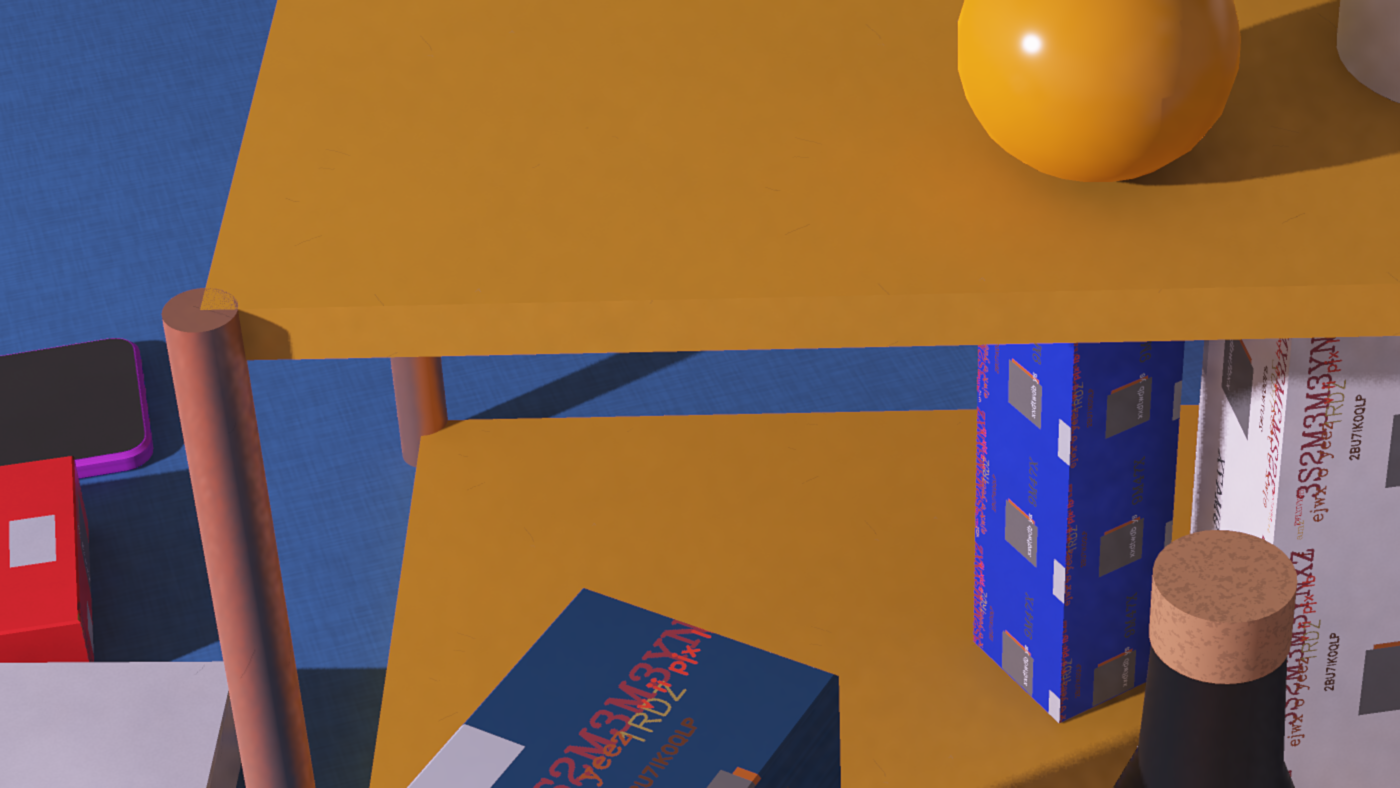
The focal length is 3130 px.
Looking at pixel (1337,646) and pixel (258,222), the one further back is pixel (1337,646).
The camera's distance to pixel (349,130) comes out to 746 mm.
In the comparison between pixel (1086,697) and pixel (657,726), the closer to the camera is pixel (657,726).
Pixel (708,669) sits 665 mm from the camera.
The 3D distance between pixel (472,253) and pixel (657,726) comes to 120 mm.
The estimated depth of pixel (472,253) from the camera is 702 mm.
